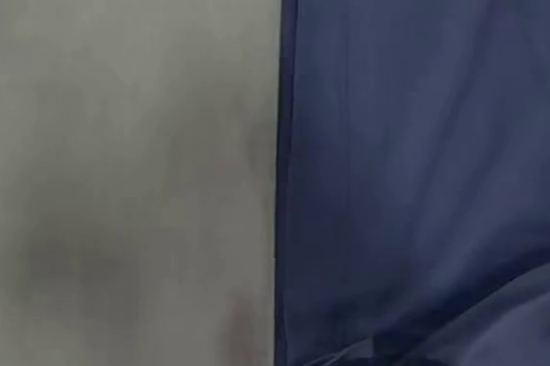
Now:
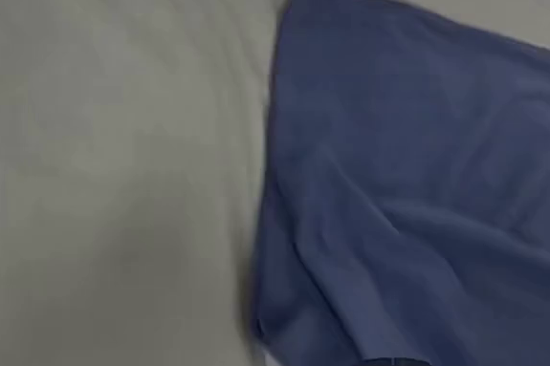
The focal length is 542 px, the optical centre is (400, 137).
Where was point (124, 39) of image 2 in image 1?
out of view
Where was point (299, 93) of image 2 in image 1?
out of view
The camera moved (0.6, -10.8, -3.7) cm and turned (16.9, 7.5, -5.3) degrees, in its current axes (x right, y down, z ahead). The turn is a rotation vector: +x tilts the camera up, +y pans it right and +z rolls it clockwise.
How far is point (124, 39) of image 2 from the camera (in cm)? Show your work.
In image 1: out of view, so can't triangulate
Depth ≈ 34.5 cm
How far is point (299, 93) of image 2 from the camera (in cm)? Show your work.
In image 1: out of view, so can't triangulate
Depth ≈ 37.6 cm
